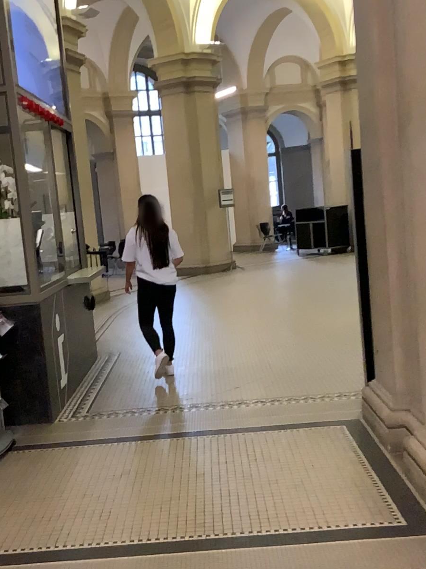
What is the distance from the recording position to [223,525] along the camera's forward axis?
360 cm

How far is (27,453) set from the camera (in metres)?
4.85

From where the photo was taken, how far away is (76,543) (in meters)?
3.52

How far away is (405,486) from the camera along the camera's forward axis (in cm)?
394

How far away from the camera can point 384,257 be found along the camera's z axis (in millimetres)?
4607

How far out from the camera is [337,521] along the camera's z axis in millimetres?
3543

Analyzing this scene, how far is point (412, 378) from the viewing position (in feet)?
13.9
